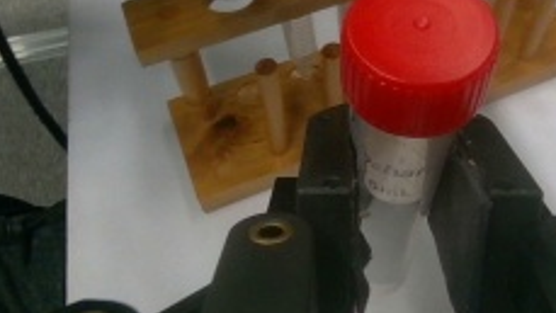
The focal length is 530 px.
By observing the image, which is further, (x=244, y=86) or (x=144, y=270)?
(x=244, y=86)

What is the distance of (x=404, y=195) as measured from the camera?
0.088m

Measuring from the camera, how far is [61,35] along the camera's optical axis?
131.7cm

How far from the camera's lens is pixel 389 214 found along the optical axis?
0.308 ft

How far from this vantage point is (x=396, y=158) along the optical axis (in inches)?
3.09

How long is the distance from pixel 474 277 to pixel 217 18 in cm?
17.3

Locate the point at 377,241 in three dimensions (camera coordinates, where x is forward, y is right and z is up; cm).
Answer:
(10.3, 2.0, -1.7)

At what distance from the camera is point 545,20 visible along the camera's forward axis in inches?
10.10

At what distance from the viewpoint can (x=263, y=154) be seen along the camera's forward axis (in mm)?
268

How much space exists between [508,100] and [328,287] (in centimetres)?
24.7

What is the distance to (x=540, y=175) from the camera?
0.257 meters

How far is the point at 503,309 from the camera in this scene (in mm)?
78

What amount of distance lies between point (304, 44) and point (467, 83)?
7.87 inches

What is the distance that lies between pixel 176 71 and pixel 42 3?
4.342 ft

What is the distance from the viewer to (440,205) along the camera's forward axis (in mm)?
89

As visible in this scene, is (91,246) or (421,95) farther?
(91,246)

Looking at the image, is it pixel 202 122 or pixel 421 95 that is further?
pixel 202 122

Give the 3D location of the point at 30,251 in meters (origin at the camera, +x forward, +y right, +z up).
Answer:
(0.353, -0.152, -0.058)

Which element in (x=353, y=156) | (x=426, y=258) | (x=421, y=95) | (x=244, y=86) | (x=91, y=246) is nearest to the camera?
(x=421, y=95)

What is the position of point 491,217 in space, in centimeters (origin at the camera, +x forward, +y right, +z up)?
(7.0, 3.0, -0.8)

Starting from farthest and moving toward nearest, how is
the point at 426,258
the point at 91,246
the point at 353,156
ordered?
1. the point at 91,246
2. the point at 426,258
3. the point at 353,156

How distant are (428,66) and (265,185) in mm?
208

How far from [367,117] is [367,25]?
1.2cm
